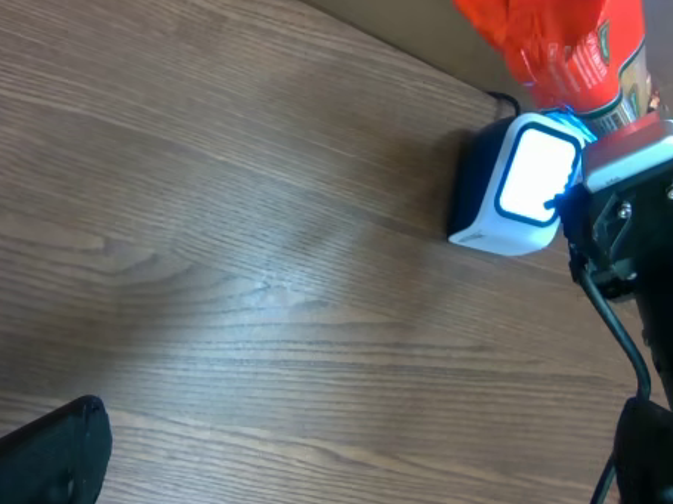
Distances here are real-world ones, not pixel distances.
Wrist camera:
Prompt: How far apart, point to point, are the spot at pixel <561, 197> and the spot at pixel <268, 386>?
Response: roughly 286 mm

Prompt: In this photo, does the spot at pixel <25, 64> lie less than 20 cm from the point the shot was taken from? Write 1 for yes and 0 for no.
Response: 0

